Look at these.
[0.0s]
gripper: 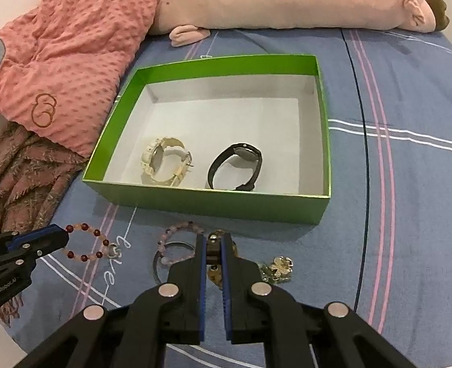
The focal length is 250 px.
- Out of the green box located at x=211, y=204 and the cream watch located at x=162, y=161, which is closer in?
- The green box.
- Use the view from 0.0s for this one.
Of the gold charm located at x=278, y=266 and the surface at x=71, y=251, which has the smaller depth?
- The gold charm located at x=278, y=266.
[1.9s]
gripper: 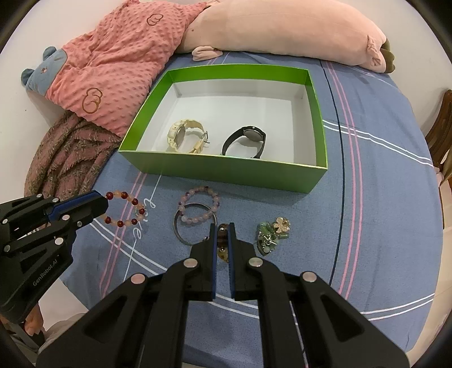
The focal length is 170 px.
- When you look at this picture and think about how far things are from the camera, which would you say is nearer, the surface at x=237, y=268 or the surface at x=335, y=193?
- The surface at x=237, y=268.
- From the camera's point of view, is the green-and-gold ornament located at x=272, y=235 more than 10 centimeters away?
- Yep.
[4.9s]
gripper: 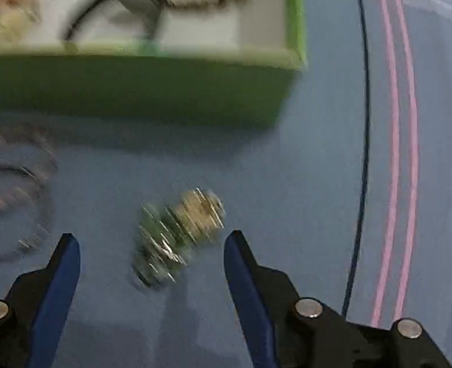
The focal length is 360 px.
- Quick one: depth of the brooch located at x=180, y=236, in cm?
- 17.6 centimeters.
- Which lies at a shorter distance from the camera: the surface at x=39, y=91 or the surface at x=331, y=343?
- The surface at x=331, y=343.
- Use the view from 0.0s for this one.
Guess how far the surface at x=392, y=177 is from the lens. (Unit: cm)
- 25.9 centimeters.
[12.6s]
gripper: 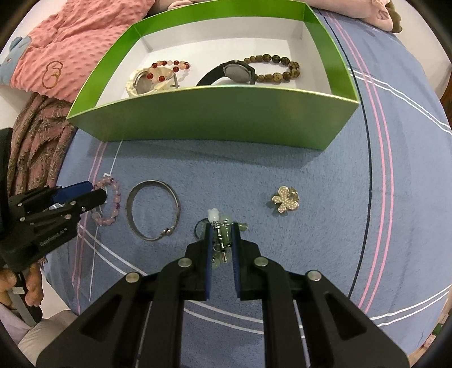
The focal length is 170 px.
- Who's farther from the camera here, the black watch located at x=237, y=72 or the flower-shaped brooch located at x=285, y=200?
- The black watch.
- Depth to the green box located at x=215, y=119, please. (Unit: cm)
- 12.6 centimeters.
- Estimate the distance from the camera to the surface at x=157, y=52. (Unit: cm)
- 22.6 centimeters.
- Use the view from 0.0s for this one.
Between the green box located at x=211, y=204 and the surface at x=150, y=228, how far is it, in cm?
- 9.9 centimeters.
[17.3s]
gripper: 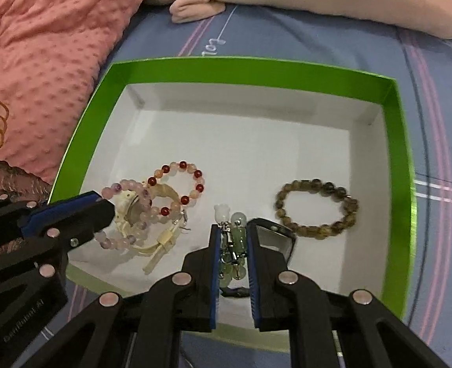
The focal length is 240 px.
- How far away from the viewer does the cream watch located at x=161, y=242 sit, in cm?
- 18.5 centimeters.
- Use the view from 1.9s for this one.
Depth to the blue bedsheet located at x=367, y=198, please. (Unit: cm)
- 20.0 centimeters.
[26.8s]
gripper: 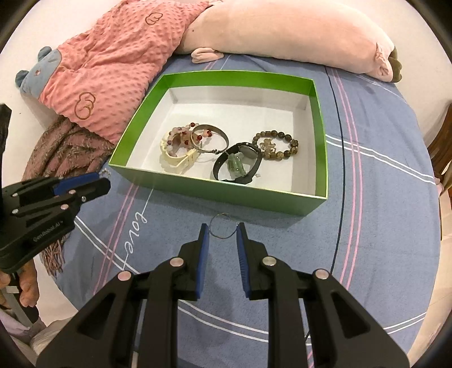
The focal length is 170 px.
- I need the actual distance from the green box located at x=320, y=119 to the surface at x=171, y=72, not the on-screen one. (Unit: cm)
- 40.9 centimeters.
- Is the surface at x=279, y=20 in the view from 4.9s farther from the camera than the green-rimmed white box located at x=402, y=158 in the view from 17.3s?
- Yep.
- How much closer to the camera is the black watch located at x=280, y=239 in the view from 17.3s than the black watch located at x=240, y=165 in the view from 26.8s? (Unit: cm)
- 5.1 centimeters.
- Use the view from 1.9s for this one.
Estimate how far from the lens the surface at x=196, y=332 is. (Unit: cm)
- 16.9 centimeters.
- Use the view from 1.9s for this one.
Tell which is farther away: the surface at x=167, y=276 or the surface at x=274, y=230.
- The surface at x=274, y=230.
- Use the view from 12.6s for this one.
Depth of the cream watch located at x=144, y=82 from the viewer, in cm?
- 17.1 centimeters.
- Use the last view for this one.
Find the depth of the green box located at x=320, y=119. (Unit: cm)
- 18.4 centimeters.
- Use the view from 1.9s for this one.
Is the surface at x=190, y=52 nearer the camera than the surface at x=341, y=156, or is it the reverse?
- The surface at x=341, y=156.
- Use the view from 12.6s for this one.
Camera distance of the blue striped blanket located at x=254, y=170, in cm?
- 15.0 centimeters.
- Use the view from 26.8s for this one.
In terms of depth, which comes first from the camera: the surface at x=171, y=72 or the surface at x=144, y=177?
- The surface at x=144, y=177.
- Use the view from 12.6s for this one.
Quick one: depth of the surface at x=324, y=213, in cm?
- 13.0 centimeters.
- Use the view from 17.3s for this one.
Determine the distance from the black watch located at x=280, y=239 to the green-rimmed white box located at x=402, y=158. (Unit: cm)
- 11.2 centimeters.
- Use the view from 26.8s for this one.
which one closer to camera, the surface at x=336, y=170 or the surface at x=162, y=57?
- The surface at x=336, y=170.
